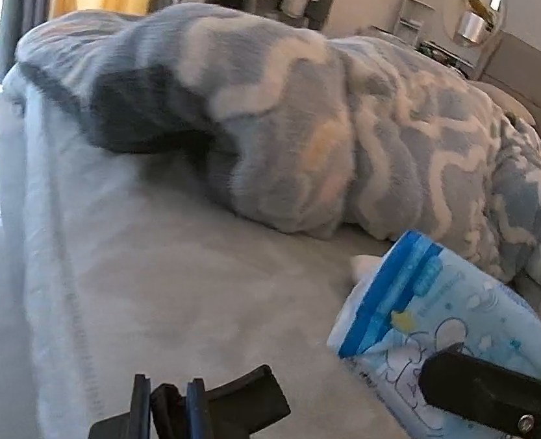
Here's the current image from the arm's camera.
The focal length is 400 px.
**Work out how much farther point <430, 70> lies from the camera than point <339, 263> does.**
Behind point <339, 263>, at a greater camera distance, sits point <430, 70>, by 126 mm.

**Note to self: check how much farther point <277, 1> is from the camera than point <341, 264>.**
The depth gap between point <341, 264> and the farther point <277, 1> is 1598 mm.

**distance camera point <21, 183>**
Point <21, 183> appears at a camera distance of 945 mm.

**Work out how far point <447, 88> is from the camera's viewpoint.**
The distance between the camera and point <447, 88> comes out to 440 mm.

